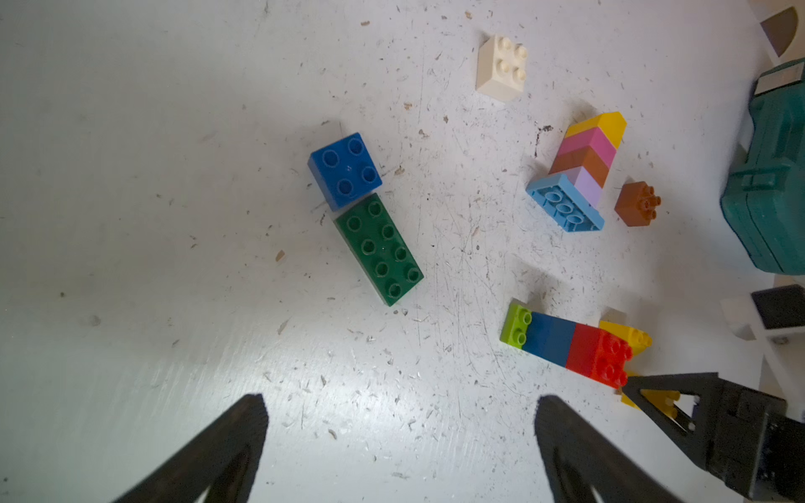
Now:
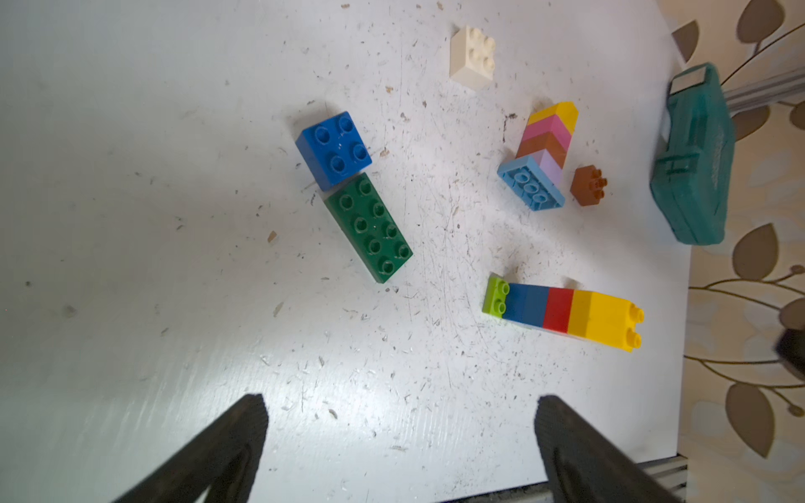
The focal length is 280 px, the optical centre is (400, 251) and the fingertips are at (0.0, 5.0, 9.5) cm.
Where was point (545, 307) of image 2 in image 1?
[569, 344]
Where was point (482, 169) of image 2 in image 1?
[509, 186]
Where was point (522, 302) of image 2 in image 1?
[545, 335]
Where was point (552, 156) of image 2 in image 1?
[591, 174]
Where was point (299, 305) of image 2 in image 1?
[304, 324]
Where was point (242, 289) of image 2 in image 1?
[248, 305]
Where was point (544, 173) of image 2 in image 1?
[579, 193]
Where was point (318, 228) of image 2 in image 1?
[326, 248]
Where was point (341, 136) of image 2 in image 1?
[350, 159]
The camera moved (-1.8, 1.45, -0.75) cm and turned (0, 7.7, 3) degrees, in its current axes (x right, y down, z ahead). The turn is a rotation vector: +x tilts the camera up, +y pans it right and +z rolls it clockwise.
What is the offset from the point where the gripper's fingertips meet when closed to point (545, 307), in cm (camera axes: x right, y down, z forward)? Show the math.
In image 1: (569, 344)
Lens distortion: small, but non-square pixels can throw off triangulation
Depth ≈ 22.2 cm
Right of the camera ≈ 11.5 cm
Down from the camera ≈ 4.2 cm
Offset = (right, down, depth) - fingertips = (11.5, 4.2, 22.2) - (0.0, 5.0, 9.5) = (11.5, -0.8, 12.7) cm
Between the fingers? no
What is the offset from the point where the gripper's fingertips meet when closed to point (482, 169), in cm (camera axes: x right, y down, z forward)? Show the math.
In image 1: (509, 186)
Lens distortion: small
Without the rotation = (509, 186) rotated by (0, -7.7, -3) degrees = (464, 184)
Disparity in x = 464 - 482 = -18 px
Pixels from centre = 464 - 400 = 64 px
Depth = (focal length × move right - pixels from centre × move ahead) / disparity = (280 × (-1.8) - 64 × (-0.75)) / (-18) = (-504 - (-48)) / (-18) = -456 / (-18) = 25.3 cm
Right of the camera ≈ 7.4 cm
Down from the camera ≈ -7.0 cm
Offset = (right, down, depth) - fingertips = (7.4, -7.0, 25.3) - (0.0, 5.0, 9.5) = (7.4, -12.0, 15.8) cm
Between the fingers? no
